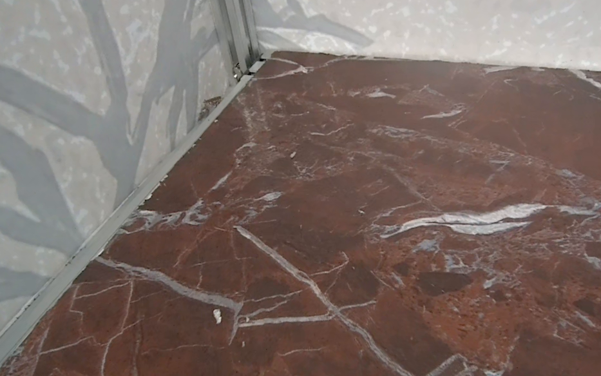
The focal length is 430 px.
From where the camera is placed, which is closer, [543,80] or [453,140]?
[453,140]

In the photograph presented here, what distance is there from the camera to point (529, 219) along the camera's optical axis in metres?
0.249

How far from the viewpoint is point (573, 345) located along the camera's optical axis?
192mm

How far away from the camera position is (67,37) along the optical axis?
32.6 centimetres

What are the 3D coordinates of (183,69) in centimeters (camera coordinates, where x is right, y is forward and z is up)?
(-11.7, 44.3, 11.0)

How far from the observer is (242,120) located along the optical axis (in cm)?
36.8

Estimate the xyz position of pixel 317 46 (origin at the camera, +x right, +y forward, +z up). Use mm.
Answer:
(20, 480, 143)

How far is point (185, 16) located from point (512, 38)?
0.311 meters

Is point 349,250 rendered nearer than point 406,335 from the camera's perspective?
No

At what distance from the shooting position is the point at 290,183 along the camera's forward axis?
0.988 ft

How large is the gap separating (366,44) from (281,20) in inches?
3.84

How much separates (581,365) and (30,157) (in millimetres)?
350

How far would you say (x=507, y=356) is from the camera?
0.630 feet

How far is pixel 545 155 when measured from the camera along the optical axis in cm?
28.7

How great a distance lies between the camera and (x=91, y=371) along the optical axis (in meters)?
0.216

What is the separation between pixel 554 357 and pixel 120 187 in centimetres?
34.3

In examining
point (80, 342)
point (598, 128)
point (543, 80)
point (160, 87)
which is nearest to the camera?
point (80, 342)

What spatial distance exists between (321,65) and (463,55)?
141 mm

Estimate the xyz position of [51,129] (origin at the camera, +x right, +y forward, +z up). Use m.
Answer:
(-0.180, 0.322, 0.039)

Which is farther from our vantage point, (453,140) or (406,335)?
(453,140)

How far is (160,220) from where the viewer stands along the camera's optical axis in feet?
0.958

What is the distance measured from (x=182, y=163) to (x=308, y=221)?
0.391ft

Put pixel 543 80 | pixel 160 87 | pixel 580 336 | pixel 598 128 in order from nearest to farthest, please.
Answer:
pixel 580 336 → pixel 598 128 → pixel 543 80 → pixel 160 87
